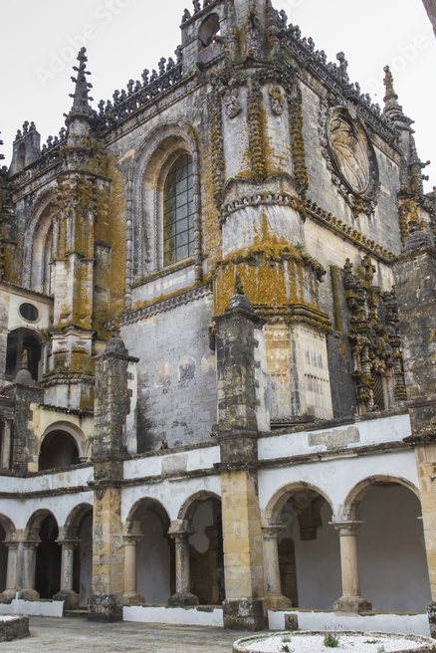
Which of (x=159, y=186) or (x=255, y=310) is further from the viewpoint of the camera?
(x=159, y=186)

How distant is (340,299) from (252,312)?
22.7ft

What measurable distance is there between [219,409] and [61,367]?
10734 millimetres

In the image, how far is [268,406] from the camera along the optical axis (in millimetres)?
16283

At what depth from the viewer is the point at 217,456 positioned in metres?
16.0

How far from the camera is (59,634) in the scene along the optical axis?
1438 centimetres

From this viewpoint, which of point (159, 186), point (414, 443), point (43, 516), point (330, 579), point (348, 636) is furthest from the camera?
point (159, 186)

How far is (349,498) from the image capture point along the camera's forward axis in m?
13.8

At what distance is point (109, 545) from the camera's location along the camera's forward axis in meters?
17.6

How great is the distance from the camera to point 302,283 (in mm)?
19863

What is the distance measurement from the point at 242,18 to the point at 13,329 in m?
13.4

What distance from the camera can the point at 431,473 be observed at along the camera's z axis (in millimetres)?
12447

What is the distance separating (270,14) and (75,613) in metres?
19.8

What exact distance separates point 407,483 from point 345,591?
8.44 ft

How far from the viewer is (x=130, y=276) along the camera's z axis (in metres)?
25.7

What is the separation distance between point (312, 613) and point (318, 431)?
3.62m

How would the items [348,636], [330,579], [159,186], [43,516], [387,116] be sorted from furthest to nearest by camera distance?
[387,116], [159,186], [43,516], [330,579], [348,636]

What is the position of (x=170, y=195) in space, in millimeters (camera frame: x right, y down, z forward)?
(-1800, -4930, 26304)

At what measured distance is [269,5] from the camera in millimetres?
23472

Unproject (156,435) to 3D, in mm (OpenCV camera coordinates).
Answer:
(-2008, 3574, 22374)

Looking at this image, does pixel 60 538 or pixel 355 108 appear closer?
pixel 60 538

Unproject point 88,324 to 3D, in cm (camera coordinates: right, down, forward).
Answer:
(-484, -9, 2552)

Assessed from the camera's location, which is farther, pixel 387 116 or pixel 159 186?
pixel 387 116
